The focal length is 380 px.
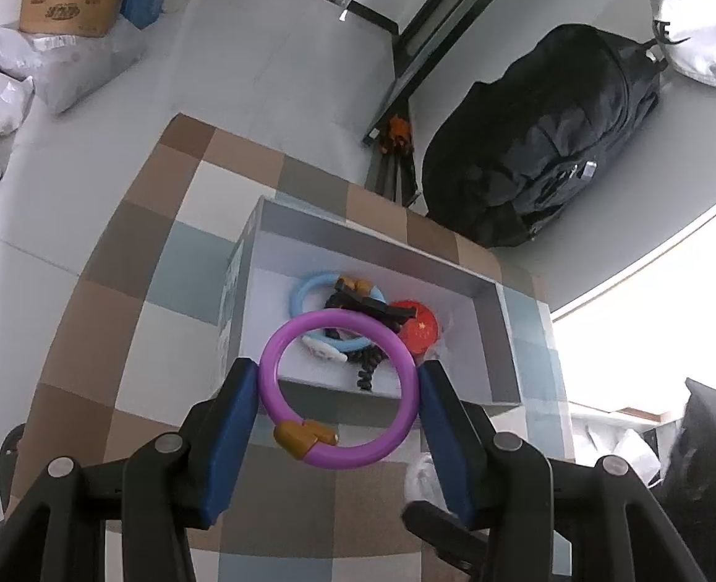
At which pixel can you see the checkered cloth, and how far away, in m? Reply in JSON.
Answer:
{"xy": [139, 300], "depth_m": 0.185}

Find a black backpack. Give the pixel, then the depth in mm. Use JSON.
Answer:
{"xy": [541, 146], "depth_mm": 456}

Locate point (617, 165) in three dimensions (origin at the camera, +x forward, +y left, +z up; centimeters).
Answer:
(45.7, -39.8, 18.4)

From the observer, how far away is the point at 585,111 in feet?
1.30

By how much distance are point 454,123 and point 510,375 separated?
536mm

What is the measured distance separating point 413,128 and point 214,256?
1151mm

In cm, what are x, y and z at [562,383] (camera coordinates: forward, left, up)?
(36.6, -22.4, -10.2)

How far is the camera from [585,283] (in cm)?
48.6

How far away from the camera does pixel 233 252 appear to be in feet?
0.72

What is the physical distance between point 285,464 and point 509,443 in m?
0.15

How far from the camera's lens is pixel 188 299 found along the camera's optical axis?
0.665ft

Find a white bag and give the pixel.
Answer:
[714, 16]

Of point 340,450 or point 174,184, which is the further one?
point 174,184

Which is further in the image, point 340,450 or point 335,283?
point 335,283

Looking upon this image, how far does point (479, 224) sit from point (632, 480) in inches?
21.77

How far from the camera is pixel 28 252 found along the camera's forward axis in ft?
1.59

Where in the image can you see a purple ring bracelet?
(340, 387)

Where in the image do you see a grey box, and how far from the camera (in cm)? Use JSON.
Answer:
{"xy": [368, 239], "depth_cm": 22.2}

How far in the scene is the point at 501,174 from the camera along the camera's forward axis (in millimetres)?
517

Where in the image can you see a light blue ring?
[321, 288]

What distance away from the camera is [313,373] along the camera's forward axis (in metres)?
0.23

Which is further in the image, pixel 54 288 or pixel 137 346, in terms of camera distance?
pixel 54 288

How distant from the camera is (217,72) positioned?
37.99 inches
